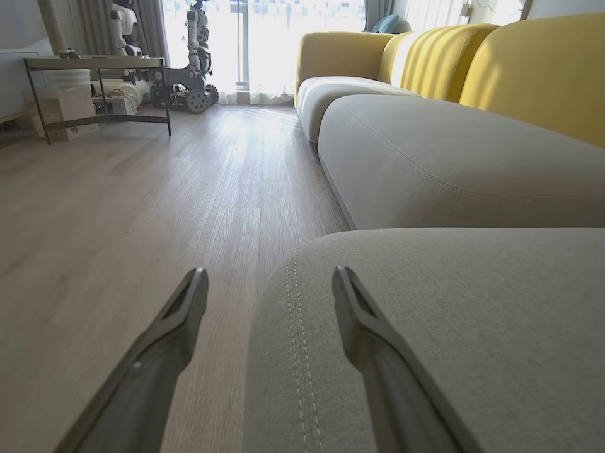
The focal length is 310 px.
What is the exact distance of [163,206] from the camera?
112.9cm

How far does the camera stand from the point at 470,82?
1406 mm

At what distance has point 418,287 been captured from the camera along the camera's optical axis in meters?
0.255

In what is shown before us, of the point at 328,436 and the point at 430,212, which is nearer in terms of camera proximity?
the point at 328,436

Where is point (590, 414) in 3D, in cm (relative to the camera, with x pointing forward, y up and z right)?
(16.4, -9.2, 14.0)

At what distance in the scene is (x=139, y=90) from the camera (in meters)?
2.892

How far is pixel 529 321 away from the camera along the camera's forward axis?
220 mm

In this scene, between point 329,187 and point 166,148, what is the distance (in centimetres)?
104.8

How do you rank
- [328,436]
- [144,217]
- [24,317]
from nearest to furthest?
[328,436], [24,317], [144,217]

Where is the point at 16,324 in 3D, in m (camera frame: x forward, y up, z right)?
(0.595, -0.208, -0.601)

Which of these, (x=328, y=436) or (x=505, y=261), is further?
(x=505, y=261)

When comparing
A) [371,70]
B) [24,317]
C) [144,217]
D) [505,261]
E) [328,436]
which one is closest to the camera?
[328,436]

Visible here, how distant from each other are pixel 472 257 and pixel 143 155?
1764 millimetres

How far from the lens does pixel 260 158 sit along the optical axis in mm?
1726

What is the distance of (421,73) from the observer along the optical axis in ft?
5.891

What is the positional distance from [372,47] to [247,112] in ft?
3.915

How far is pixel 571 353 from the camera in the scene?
19.7 centimetres

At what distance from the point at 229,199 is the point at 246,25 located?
2913mm

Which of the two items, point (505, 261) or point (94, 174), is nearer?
point (505, 261)

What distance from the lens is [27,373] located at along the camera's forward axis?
50.6 cm

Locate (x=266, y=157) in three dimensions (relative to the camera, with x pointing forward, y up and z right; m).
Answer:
(1.730, 0.379, -0.201)

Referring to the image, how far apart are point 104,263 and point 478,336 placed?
34.38 inches

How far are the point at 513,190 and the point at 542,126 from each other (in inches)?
27.38
